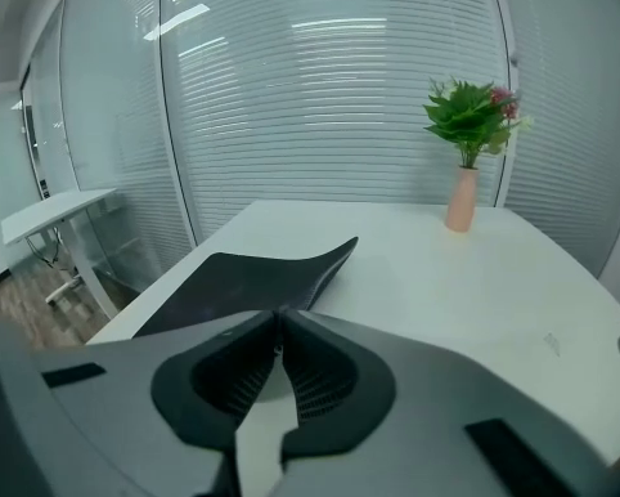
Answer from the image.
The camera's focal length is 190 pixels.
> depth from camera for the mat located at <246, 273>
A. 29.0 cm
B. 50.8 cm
A
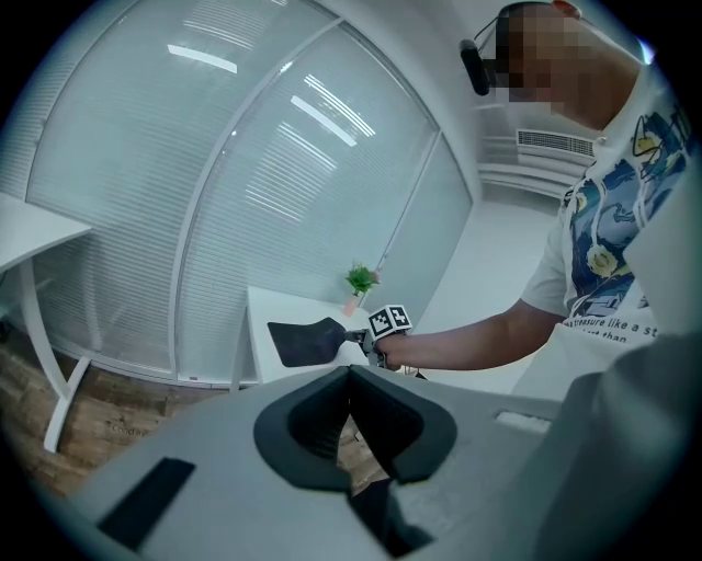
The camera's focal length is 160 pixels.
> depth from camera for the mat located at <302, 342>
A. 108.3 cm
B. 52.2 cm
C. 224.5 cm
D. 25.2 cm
B
